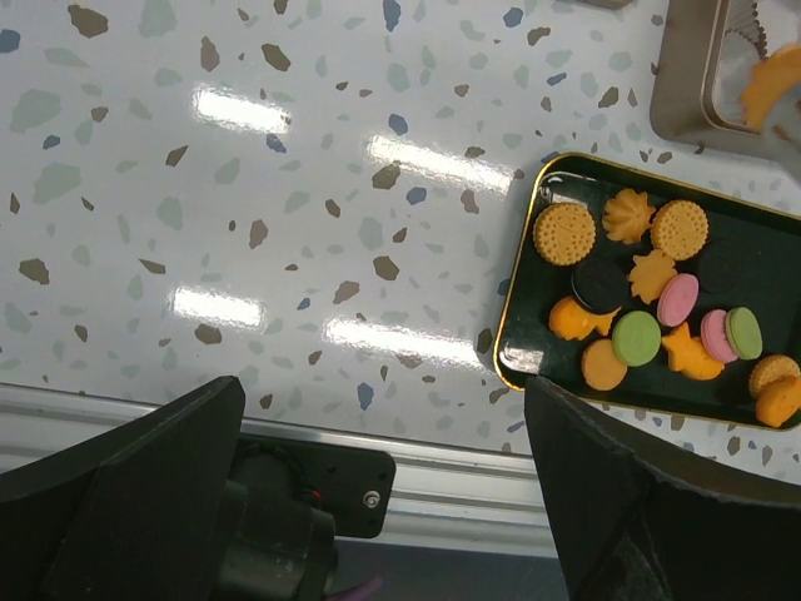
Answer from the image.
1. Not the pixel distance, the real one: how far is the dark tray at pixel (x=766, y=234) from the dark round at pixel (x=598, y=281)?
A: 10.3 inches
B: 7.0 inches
B: 7.0 inches
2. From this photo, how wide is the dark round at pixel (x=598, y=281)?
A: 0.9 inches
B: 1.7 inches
B: 1.7 inches
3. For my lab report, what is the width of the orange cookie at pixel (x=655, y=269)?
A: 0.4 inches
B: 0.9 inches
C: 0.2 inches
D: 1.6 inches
D: 1.6 inches
